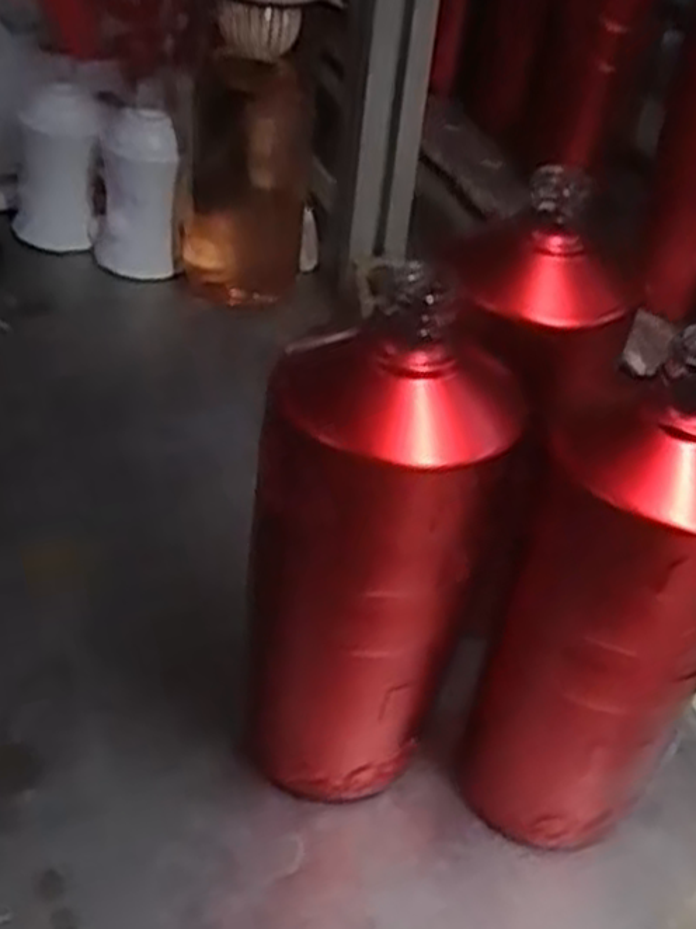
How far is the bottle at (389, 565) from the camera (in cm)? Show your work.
Endpoints: (437, 270), (276, 785)
Physical span ≈ 19.6 cm
Span in pixels = √((437 − 276)² + (785 − 270)²) = 540 px
Focal length ≈ 1080 px
Distance from the camera = focal length × physical span / span in pixels = 1080 × 19.6 / 540 = 39.2 cm
